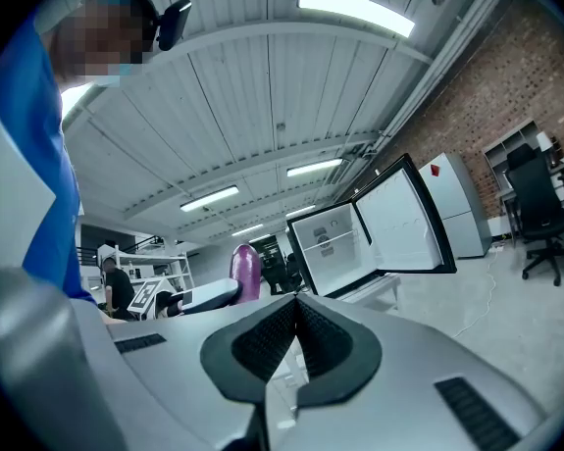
1. What's the range from the camera to the small fridge at (338,248)?
a. 0.25 m
b. 0.39 m
c. 0.62 m
d. 0.96 m
c.
2. Find the distance between pixel (239,173) and the camera.
a. 0.90 m
b. 0.51 m
c. 2.80 m
d. 1.59 m
c.
3. Relative to the camera, is pixel (392,257) nearer than pixel (395,150)?
a. No
b. Yes
b.
4. Is it pixel (161,182) or pixel (189,130) that's closer to the camera?
a. pixel (161,182)
b. pixel (189,130)
b.
5. Depth-wise, which is further back, pixel (286,110) or pixel (332,252)?
a. pixel (332,252)
b. pixel (286,110)
b.
